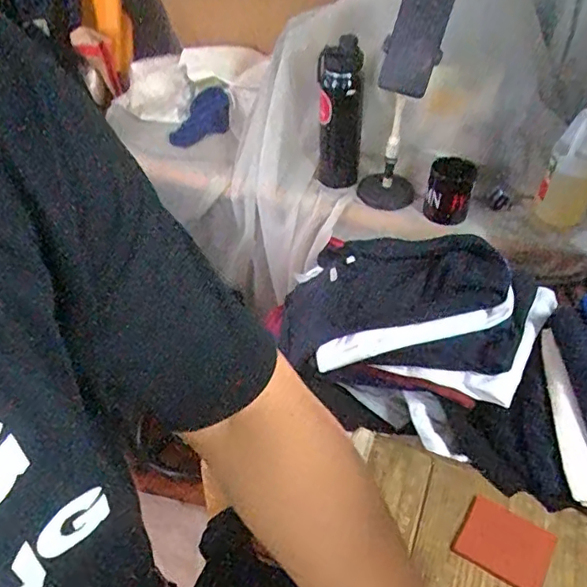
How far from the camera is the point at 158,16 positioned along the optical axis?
1364 millimetres

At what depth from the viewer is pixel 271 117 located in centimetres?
108.9

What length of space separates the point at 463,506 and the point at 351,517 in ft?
1.276

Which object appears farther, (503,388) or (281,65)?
(281,65)

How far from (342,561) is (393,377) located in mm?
454

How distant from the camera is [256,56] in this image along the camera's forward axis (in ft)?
4.485

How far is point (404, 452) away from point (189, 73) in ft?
3.316

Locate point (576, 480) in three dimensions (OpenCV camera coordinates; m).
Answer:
(0.320, 0.212, 0.618)

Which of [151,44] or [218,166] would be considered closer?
[218,166]

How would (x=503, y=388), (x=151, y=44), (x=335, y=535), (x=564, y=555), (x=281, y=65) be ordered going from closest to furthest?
1. (x=335, y=535)
2. (x=564, y=555)
3. (x=503, y=388)
4. (x=281, y=65)
5. (x=151, y=44)

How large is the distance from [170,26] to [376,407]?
1.081 meters

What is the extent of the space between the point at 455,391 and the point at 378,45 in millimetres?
626

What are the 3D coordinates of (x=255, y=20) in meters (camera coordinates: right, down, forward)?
(-0.093, -0.662, 1.327)

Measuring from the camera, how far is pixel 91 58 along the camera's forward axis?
5.274 feet

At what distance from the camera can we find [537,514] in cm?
63.2

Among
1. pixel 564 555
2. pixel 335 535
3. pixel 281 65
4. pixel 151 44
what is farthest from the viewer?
pixel 151 44

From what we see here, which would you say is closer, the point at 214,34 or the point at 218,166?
the point at 218,166

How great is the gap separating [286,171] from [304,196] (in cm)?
6.3

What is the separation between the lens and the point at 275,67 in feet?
3.579

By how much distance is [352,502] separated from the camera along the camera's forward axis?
12.48 inches

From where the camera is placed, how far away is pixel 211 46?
4.372 feet

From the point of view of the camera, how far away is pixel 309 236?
113.2 centimetres

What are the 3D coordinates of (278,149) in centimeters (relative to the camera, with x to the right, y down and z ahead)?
(-3.1, -29.2, 110.8)
